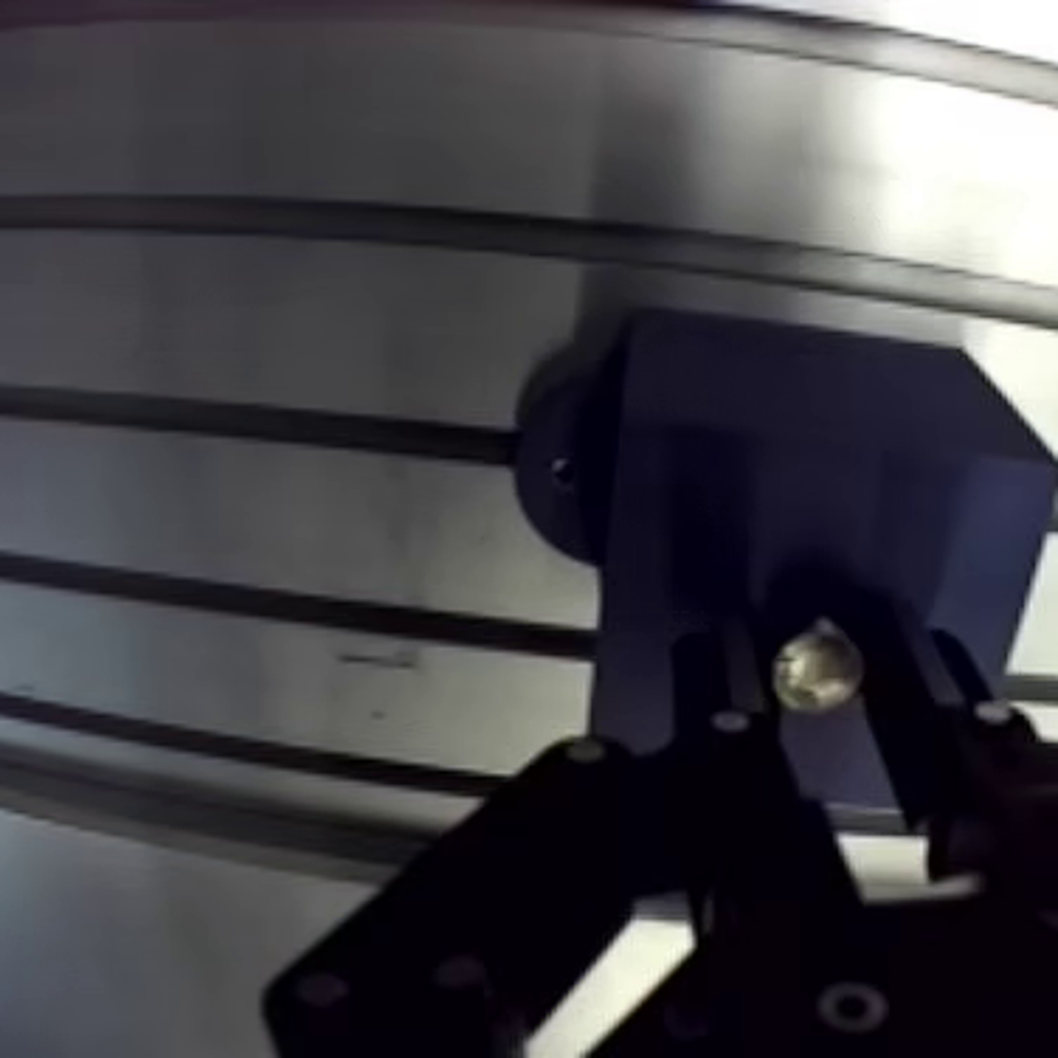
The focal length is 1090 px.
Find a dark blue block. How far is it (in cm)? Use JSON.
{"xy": [831, 457], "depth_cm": 16.9}
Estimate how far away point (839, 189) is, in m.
0.22
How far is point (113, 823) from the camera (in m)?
0.29
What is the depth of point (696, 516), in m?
0.17
